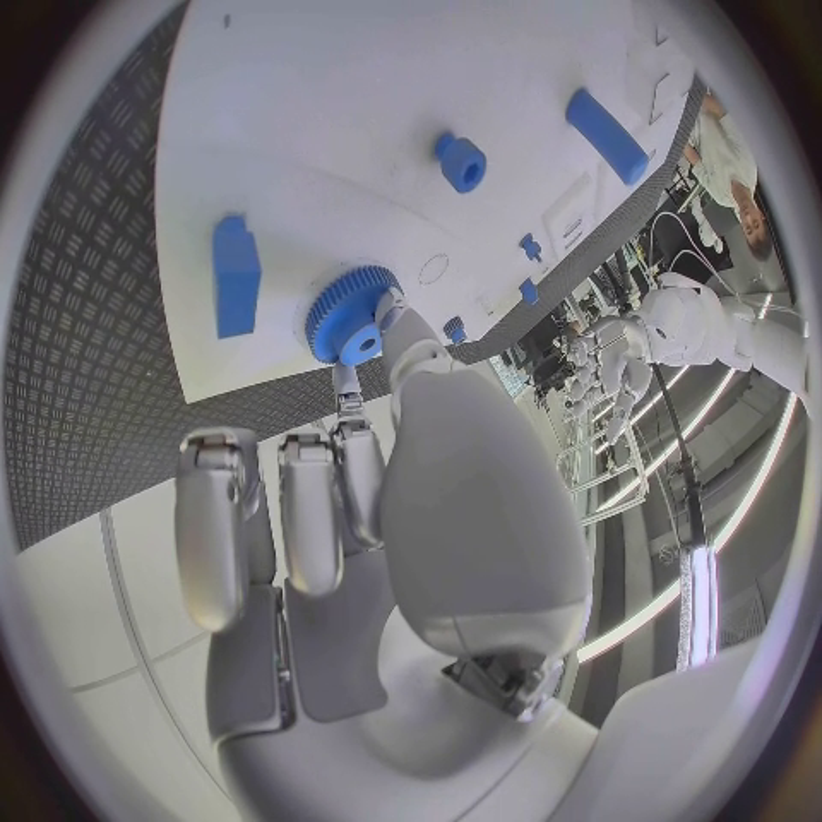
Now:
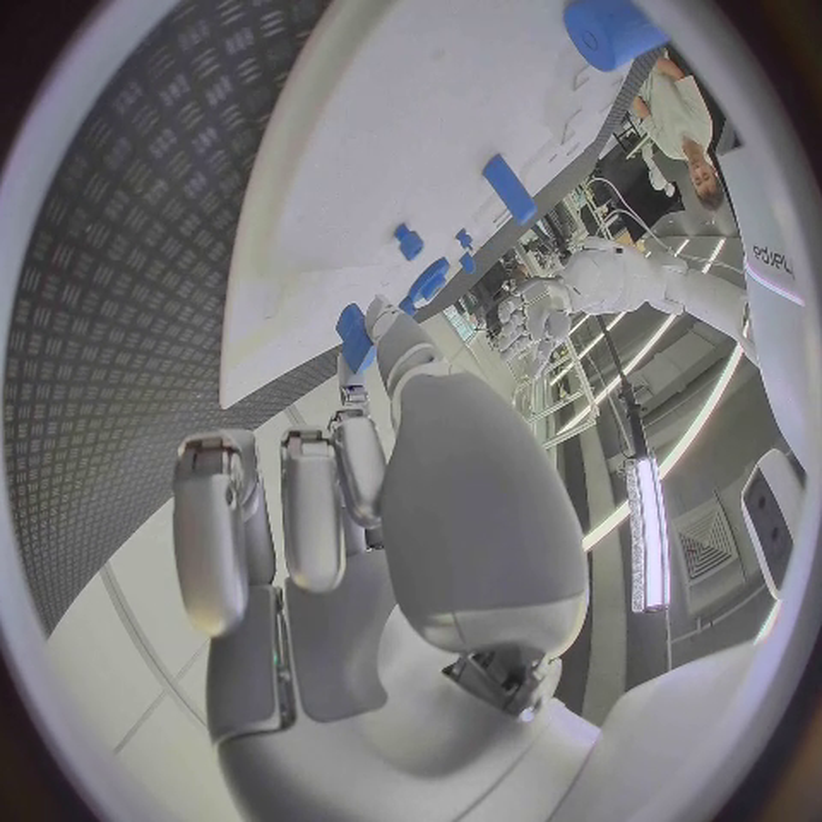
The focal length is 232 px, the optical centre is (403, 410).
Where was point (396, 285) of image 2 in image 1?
[440, 278]
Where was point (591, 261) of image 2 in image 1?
[677, 296]
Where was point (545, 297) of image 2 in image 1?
[622, 340]
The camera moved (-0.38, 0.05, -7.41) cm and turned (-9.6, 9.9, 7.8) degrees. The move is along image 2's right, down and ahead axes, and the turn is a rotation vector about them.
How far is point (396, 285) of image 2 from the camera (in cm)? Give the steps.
Same point in image 1: (440, 278)
Lens distortion: too large to triangulate
Estimated depth ≈ 20.3 cm
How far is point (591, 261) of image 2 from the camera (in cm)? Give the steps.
Same point in image 1: (677, 296)
Lens distortion: too large to triangulate
Estimated depth ≈ 25.2 cm
